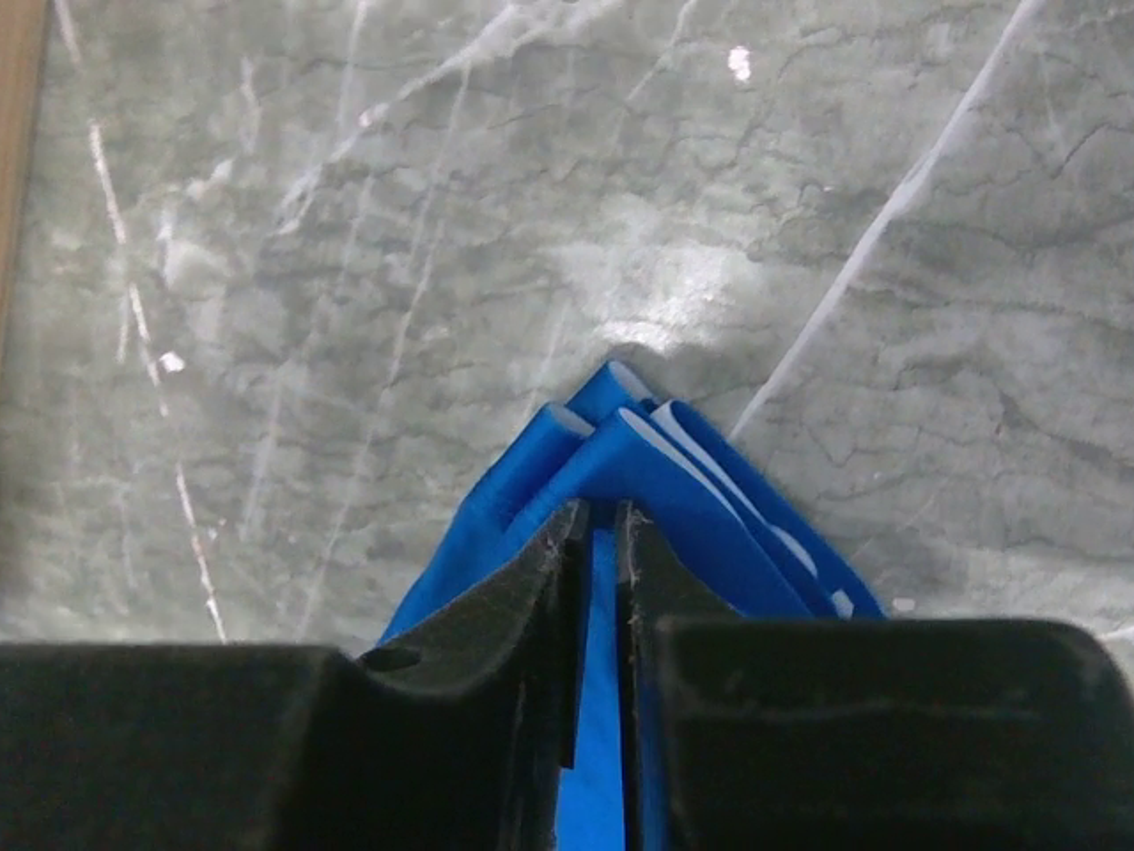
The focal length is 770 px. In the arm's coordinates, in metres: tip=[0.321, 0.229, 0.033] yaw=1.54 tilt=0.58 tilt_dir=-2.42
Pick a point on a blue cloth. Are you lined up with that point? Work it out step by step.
Blue cloth: pixel (608, 447)
Going straight down, the gripper lands at: (651, 467)
Error right in the picture ≈ -0.002 m
Error up in the picture ≈ 0.012 m
Picture right, in the arm's axes = (cos(yaw), sin(yaw)) = (cos(1.54), sin(1.54)) = (0.031, 1.000)
Picture up, in the arm's axes = (-sin(yaw), cos(yaw)) = (-1.000, 0.031)
Move = error right × picture right + error up × picture up = -0.002 × (0.031, 1.000) + 0.012 × (-1.000, 0.031) = (-0.012, -0.002) m
Target = tip + move = (0.321, 0.229) + (-0.012, -0.002) = (0.309, 0.227) m
Distance to move = √((-0.012)² + (-0.002)²) = 0.012 m
Lined up (within 0.02 m)? 0.012 < 0.02, so yes
